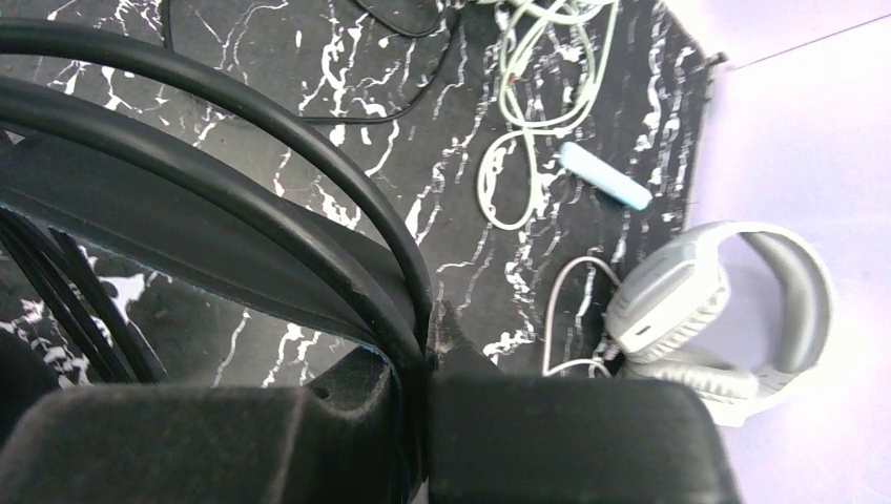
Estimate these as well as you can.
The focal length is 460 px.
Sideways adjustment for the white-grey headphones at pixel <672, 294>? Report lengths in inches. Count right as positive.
7.7
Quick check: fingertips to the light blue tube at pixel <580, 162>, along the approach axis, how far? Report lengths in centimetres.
24.4
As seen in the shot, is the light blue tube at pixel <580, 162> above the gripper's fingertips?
yes
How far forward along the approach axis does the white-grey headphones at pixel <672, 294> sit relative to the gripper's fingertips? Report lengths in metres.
0.131
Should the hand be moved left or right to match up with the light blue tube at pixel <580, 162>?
right
